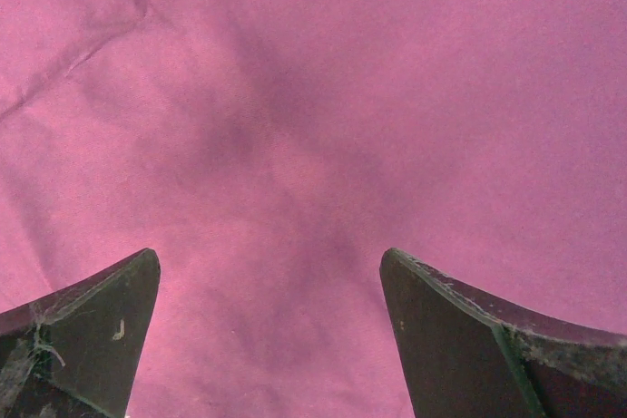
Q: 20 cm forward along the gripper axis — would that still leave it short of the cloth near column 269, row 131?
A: no
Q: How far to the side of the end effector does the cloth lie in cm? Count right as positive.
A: -0.1
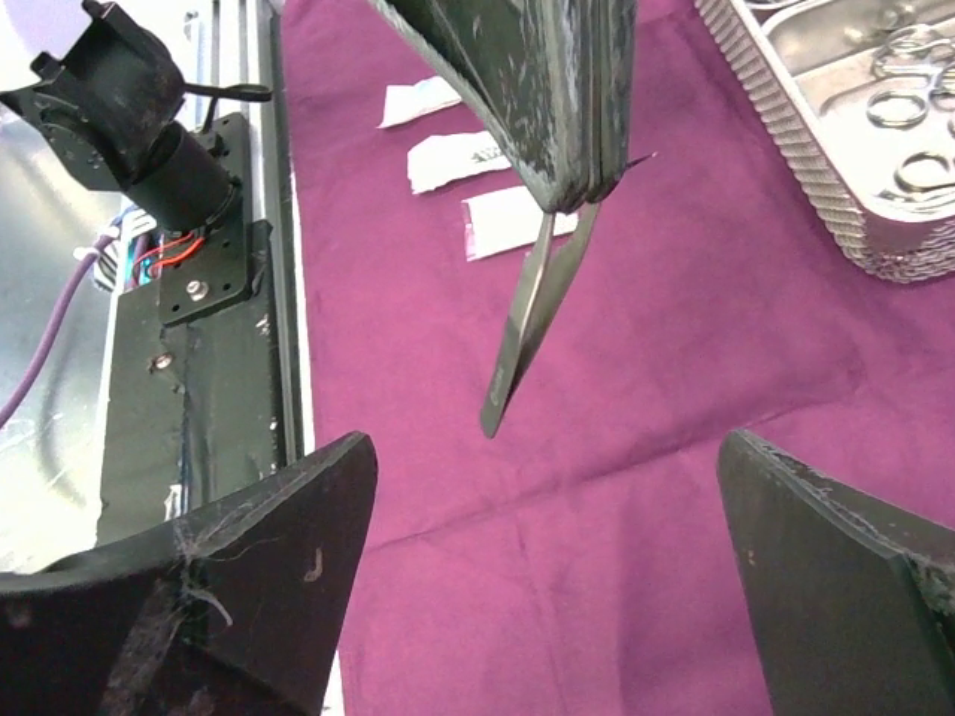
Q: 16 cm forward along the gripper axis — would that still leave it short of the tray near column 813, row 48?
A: yes
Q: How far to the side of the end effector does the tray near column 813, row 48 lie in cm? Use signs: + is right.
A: 16.2
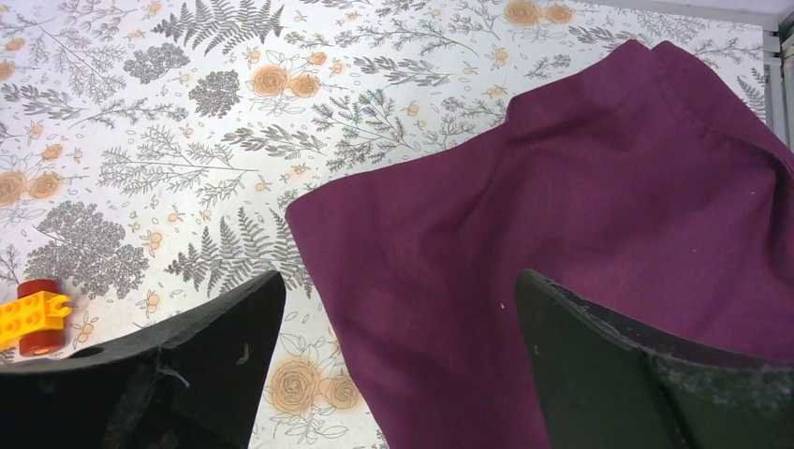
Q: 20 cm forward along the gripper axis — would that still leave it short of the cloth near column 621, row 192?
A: no
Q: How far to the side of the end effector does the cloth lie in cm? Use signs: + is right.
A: 16.7
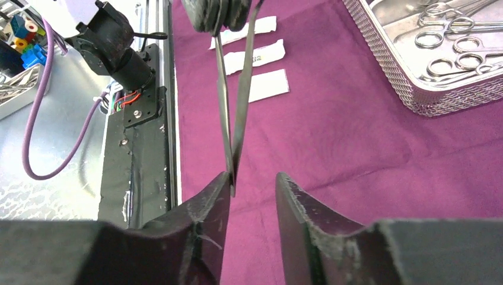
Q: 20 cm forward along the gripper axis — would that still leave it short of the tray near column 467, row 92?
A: no
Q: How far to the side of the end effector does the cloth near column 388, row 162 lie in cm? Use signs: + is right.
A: 15.3
